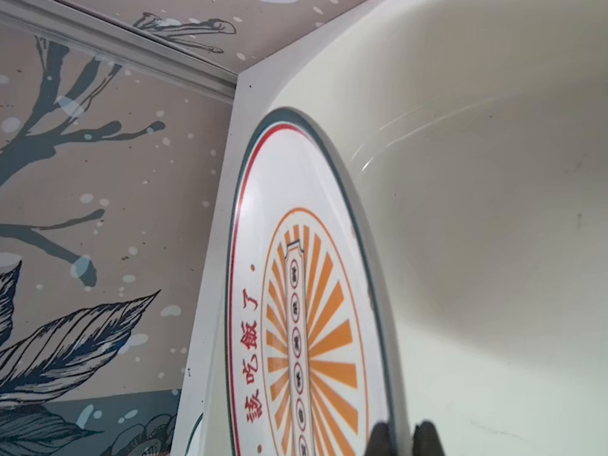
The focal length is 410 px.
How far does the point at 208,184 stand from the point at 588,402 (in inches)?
25.01

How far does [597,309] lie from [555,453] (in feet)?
0.220

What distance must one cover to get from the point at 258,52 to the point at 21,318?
17.34 inches

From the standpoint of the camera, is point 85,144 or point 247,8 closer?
point 247,8

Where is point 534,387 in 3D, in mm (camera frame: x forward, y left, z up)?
(185, -113, -74)

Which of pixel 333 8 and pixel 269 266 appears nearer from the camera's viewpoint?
pixel 269 266

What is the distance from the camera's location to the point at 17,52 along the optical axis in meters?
0.607

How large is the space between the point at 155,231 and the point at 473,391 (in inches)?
22.43

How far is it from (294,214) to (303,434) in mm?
81

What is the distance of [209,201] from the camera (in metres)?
0.724

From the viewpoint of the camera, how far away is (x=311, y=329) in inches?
6.34

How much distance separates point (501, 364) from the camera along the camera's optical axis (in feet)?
0.664

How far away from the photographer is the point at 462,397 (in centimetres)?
22.3

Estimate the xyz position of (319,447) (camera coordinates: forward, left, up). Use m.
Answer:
(0.156, -0.008, -0.074)

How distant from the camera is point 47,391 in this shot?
2.127ft

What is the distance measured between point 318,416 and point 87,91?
2.010ft

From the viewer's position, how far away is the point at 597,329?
0.160 metres

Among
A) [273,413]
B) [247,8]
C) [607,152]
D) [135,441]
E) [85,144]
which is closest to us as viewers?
[607,152]

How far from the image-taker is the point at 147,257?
68.9 centimetres

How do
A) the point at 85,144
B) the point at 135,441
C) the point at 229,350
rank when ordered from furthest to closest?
1. the point at 135,441
2. the point at 85,144
3. the point at 229,350

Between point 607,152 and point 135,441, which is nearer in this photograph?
point 607,152

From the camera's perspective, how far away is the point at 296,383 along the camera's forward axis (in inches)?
6.95

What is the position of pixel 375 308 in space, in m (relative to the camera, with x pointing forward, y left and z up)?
(0.109, -0.020, -0.020)
